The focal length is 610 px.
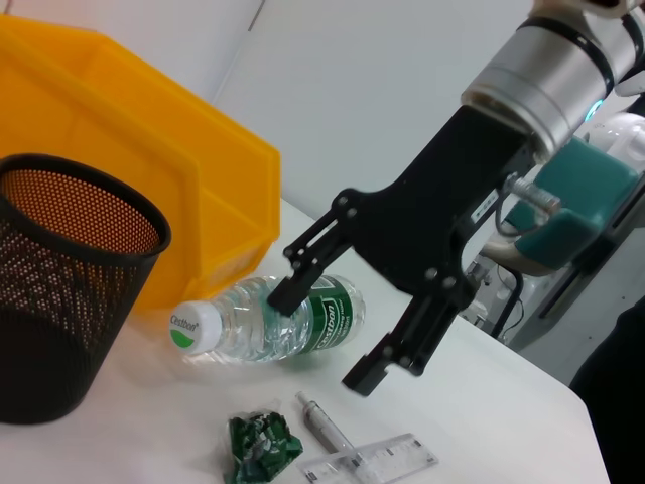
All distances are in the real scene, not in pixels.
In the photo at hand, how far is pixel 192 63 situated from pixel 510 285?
1.223m

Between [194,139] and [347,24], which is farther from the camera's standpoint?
[347,24]

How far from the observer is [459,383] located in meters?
0.598

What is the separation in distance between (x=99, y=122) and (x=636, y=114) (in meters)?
1.955

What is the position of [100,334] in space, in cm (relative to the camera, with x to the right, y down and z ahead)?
(-10.1, 4.2, 29.1)

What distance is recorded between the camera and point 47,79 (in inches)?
14.90

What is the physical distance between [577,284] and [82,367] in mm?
1917

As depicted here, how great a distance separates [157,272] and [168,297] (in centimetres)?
1.7

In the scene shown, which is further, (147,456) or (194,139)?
(194,139)

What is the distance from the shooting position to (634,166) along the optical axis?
1.781m

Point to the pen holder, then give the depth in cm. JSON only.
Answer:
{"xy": [60, 282], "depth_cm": 26.1}

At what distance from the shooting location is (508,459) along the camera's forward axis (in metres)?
0.519

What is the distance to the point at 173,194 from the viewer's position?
371 mm

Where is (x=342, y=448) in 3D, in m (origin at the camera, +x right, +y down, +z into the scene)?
(0.017, 0.130, 0.393)

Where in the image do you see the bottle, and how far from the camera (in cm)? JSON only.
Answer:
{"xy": [272, 320], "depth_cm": 41.4}

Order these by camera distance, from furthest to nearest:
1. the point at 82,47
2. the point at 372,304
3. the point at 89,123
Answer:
the point at 372,304
the point at 82,47
the point at 89,123

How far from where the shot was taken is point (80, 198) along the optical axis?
318 mm

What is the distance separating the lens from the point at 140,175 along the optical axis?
37.6 centimetres

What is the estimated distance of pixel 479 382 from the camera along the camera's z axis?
62.6cm
